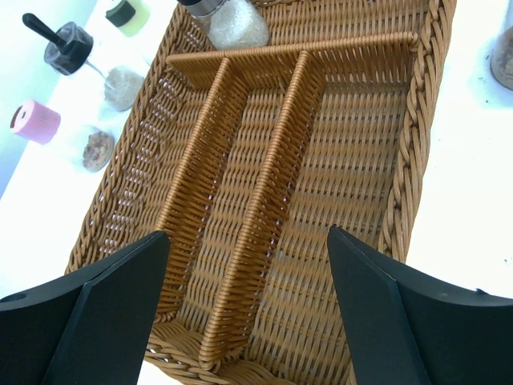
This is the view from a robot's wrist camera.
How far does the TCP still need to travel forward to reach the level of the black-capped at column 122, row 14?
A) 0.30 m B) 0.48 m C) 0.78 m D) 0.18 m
A
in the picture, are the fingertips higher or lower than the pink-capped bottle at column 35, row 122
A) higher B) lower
B
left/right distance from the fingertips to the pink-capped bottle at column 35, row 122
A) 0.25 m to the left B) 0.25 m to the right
A
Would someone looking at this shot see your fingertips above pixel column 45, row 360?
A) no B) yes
B
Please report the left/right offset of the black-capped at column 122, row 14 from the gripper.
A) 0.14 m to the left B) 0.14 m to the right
A
